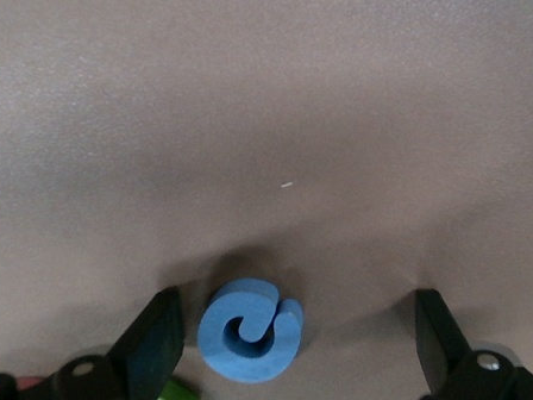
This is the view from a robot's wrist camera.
Query: Are my finger tips less than 60 millimeters off from the blue curled letter at (x=249, y=335)?
a: No
b: Yes
Result: b
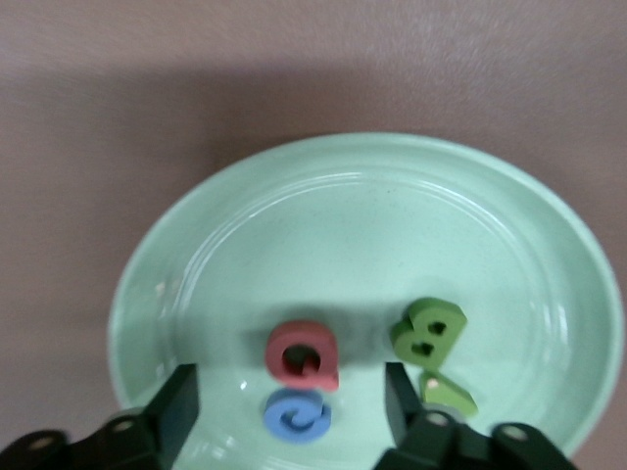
Query: Are my finger tips less than 30 millimeters off from the pale mint green plate at (x=336, y=229)?
a: No
b: Yes
Result: a
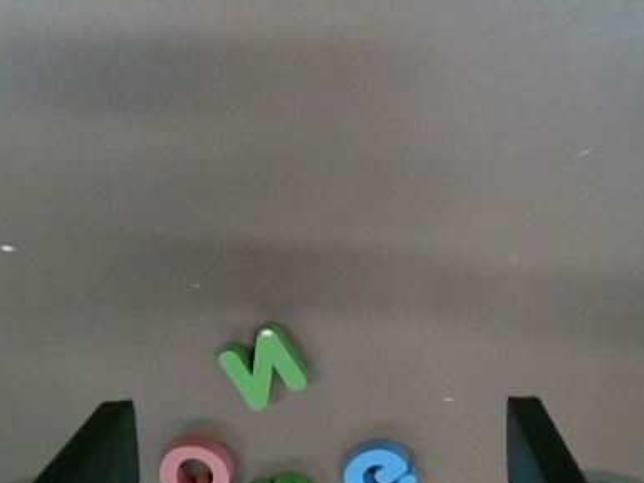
Query: Are my finger tips less than 50 millimeters off from the green letter at (x=277, y=356)?
a: No
b: Yes
Result: a
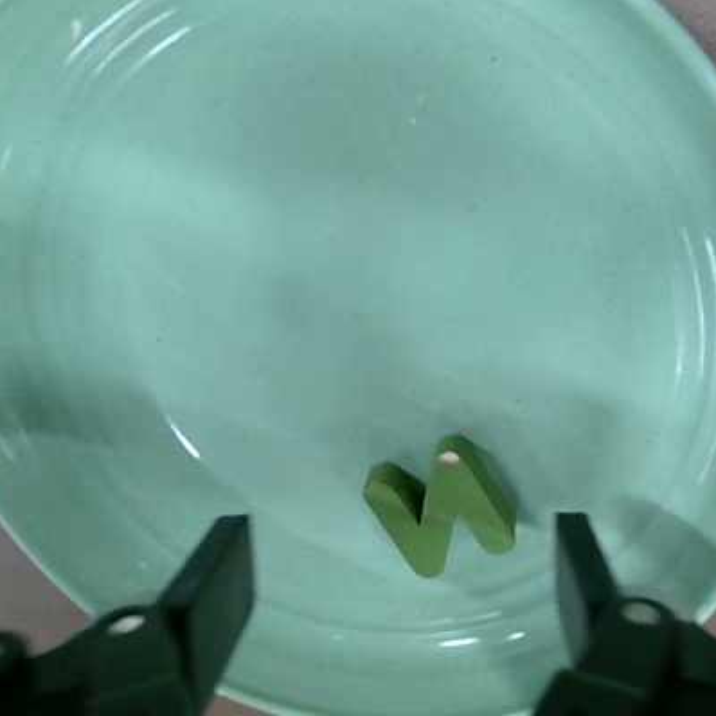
Query: Are my finger tips less than 60 millimeters off from the mint green plate at (x=313, y=168)?
a: No
b: Yes
Result: a
